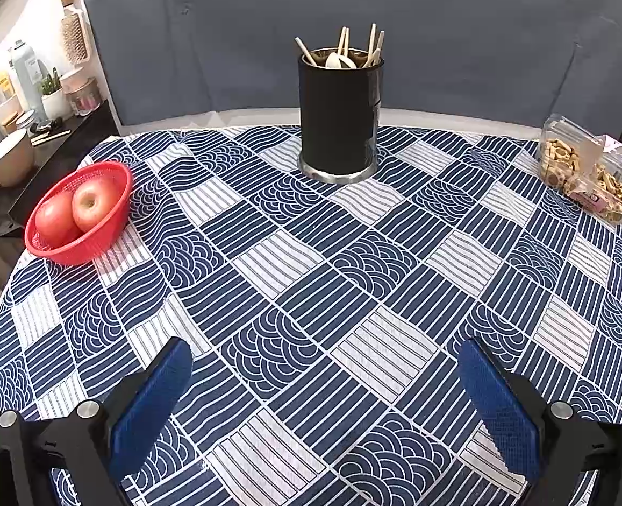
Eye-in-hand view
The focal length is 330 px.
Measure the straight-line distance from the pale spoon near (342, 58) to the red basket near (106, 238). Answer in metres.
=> roughly 0.356 metres
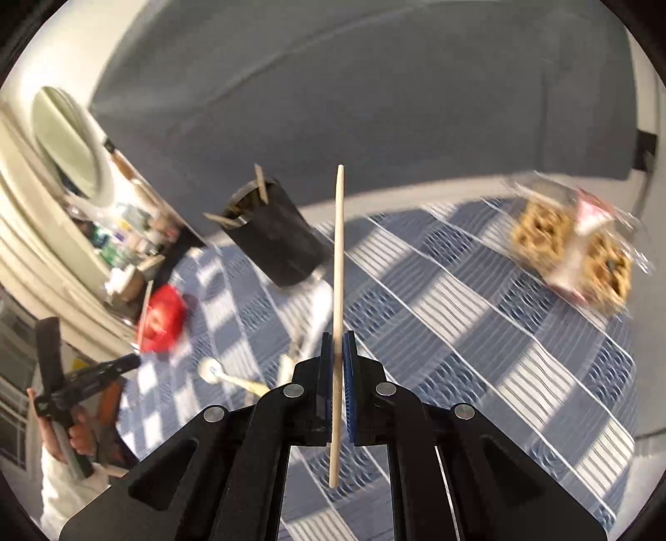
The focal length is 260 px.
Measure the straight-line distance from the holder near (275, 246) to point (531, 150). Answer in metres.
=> roughly 0.438 metres
